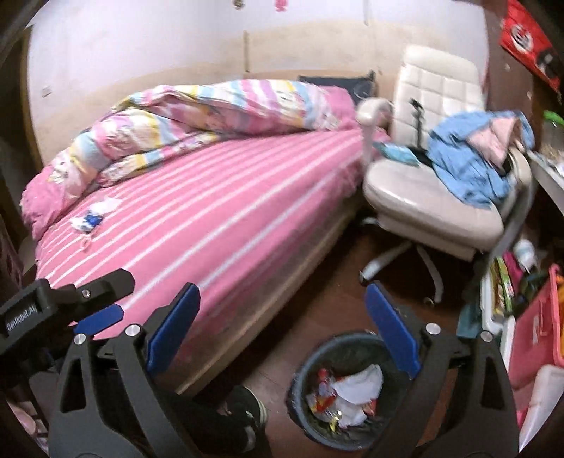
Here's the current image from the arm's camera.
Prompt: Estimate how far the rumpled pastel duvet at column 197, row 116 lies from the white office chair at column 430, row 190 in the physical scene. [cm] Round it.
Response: 93 centimetres

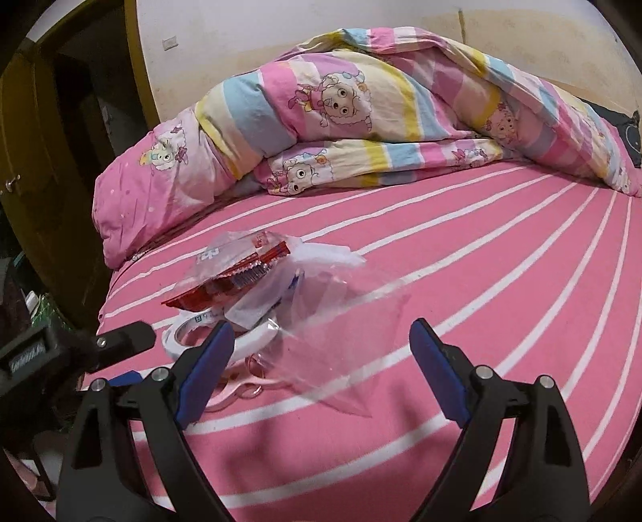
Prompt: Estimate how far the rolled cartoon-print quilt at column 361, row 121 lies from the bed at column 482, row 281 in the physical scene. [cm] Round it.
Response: 32 centimetres

